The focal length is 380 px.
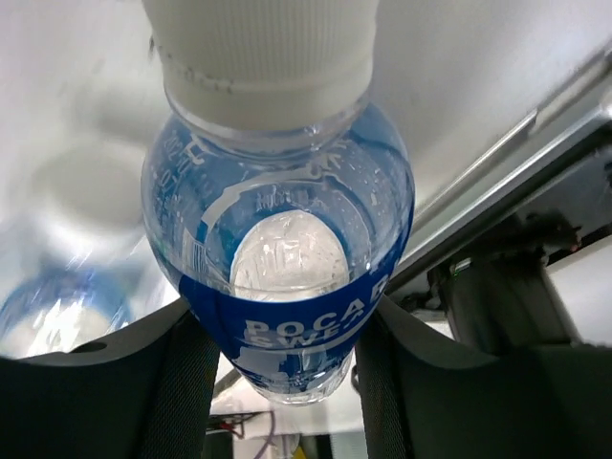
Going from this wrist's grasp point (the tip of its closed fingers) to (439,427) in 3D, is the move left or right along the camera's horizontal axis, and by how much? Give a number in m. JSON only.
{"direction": "right", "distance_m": 0.028}

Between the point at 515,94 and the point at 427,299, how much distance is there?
0.191m

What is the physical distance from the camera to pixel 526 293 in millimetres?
187

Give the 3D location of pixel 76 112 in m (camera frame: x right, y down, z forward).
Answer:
(-0.078, -0.042, 0.126)

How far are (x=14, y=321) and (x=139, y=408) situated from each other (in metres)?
0.257

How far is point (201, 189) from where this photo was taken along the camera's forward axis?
0.070 meters

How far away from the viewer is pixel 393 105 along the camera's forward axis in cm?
13.8

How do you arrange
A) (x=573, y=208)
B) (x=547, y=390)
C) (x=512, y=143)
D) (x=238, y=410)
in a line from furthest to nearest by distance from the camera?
(x=238, y=410) > (x=573, y=208) > (x=512, y=143) > (x=547, y=390)

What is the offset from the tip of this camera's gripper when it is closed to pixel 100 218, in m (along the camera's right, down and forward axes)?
(-0.090, -0.024, 0.025)

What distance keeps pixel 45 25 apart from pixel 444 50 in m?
0.119

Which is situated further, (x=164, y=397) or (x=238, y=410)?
(x=238, y=410)

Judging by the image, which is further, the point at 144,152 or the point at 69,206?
the point at 69,206

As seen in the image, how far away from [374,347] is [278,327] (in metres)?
0.040

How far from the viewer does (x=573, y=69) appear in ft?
0.438

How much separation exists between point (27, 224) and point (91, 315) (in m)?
0.110

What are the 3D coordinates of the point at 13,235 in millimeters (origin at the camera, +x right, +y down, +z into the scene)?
(-141, 0, 178)

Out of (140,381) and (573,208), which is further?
(573,208)

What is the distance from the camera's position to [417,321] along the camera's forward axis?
94 millimetres

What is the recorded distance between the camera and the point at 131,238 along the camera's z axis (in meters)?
0.190

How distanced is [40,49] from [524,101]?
16.5cm

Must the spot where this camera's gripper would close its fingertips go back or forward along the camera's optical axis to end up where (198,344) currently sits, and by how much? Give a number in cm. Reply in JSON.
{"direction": "back", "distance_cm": 4.3}

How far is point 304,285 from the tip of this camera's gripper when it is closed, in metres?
0.083

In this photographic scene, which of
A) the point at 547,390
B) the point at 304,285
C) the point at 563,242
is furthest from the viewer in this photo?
the point at 563,242

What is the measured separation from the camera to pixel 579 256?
260mm

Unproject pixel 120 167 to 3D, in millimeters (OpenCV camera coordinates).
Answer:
(-74, -27, 149)

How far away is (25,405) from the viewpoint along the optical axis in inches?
1.80

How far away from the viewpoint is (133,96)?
12.3 centimetres
